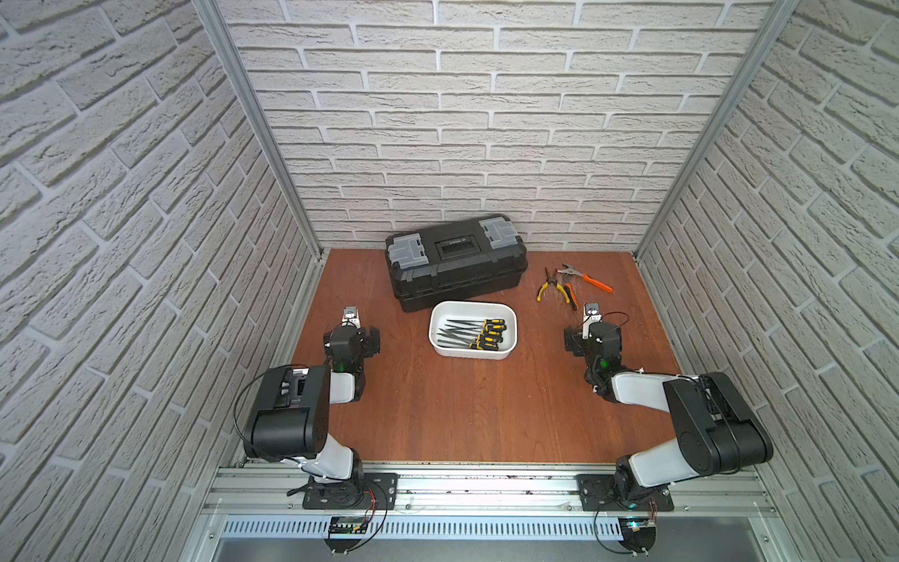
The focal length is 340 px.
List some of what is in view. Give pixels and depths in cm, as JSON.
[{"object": "black plastic toolbox", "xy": [482, 256], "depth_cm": 98.0}]
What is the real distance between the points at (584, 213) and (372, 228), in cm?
73.1
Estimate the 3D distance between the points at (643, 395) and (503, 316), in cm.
47.9
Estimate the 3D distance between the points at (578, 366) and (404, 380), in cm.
48.7
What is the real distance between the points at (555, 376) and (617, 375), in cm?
27.6
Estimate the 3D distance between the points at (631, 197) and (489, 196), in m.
0.46
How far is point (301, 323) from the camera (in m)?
1.05
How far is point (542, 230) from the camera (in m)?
1.21
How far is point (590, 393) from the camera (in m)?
0.91
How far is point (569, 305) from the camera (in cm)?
108.2
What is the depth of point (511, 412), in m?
0.88
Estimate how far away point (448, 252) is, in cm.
98.6
